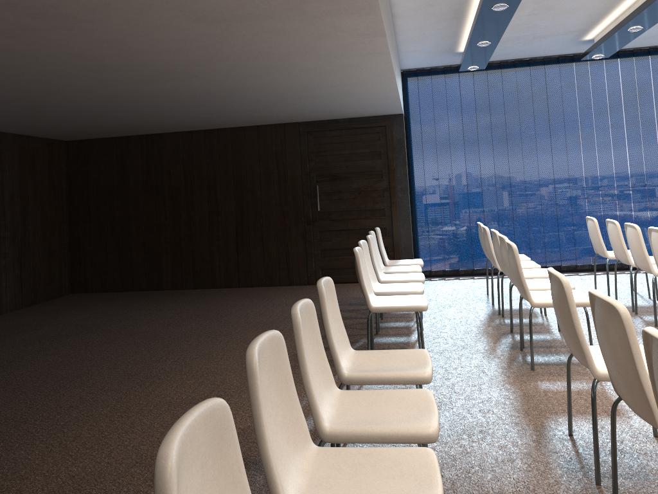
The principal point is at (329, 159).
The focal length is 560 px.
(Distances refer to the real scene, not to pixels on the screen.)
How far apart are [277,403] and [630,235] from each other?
14.8ft

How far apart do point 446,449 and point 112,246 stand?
7281 millimetres

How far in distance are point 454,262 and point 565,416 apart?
517 cm

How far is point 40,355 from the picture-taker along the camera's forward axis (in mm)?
5257

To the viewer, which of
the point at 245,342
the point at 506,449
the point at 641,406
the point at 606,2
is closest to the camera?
the point at 641,406

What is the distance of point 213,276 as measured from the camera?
8.65 m

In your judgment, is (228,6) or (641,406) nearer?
(641,406)

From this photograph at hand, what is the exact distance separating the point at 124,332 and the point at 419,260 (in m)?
3.45

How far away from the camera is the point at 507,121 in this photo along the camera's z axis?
8292 mm

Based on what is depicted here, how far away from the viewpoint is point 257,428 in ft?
5.10

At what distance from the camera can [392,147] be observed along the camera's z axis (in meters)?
8.32

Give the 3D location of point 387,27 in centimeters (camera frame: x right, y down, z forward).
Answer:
(45, -102, 433)

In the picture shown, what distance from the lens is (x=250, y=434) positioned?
126 inches

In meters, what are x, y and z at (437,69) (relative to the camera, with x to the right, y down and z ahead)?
(1.63, -1.36, 8.50)

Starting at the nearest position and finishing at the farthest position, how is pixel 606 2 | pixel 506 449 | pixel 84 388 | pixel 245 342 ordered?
pixel 506 449, pixel 84 388, pixel 245 342, pixel 606 2

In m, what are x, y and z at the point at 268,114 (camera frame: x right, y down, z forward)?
(-0.82, -0.61, 7.65)

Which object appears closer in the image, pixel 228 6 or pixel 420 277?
pixel 228 6

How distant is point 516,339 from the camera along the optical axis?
189 inches

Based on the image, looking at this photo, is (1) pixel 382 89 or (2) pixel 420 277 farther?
(1) pixel 382 89

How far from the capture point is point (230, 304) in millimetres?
7248

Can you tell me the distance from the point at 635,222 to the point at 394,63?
15.7 feet

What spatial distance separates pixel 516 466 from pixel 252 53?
3.20 m

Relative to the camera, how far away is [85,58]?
4243mm
